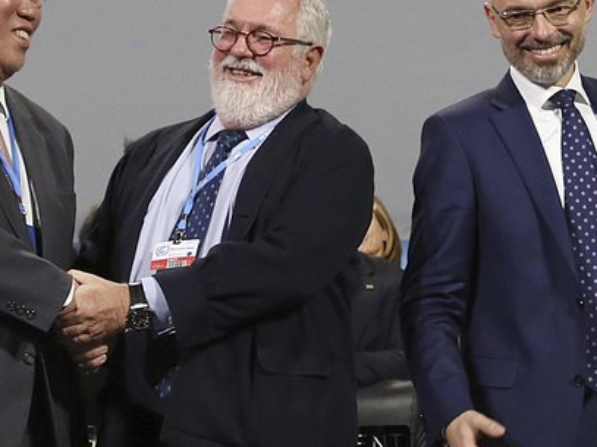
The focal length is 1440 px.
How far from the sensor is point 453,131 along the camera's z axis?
8.90 feet

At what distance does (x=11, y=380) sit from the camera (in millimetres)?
2370

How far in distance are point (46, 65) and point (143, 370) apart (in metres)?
4.23

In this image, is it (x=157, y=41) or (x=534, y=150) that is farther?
(x=157, y=41)

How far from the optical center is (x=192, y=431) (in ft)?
8.20

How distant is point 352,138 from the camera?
2.75 m

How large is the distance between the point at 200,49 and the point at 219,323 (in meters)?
4.29

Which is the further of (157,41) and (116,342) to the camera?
(157,41)

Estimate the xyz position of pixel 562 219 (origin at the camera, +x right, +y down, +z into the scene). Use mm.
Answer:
(479, -8, 2617)

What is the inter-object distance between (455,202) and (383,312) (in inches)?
71.8

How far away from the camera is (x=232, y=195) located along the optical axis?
8.78 feet

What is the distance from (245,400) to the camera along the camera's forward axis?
250 centimetres

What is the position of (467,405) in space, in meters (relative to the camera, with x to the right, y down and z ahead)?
(0.29, 0.32, 2.52)

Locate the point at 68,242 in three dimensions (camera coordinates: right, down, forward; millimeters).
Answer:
(-418, 35, 2629)

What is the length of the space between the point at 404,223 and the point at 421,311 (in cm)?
395

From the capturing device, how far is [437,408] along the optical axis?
8.31 feet

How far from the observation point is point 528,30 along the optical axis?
2.72 metres

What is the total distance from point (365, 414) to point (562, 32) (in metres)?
1.18

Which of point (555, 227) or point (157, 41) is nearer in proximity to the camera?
point (555, 227)

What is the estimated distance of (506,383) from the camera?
258cm

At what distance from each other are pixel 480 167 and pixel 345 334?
0.40m
